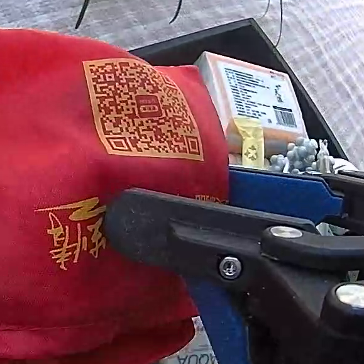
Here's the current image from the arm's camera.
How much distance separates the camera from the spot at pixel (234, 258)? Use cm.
Estimated at 8.6 cm.
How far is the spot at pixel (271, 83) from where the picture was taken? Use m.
Estimated at 0.391 m.
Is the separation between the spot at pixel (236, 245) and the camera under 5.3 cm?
No
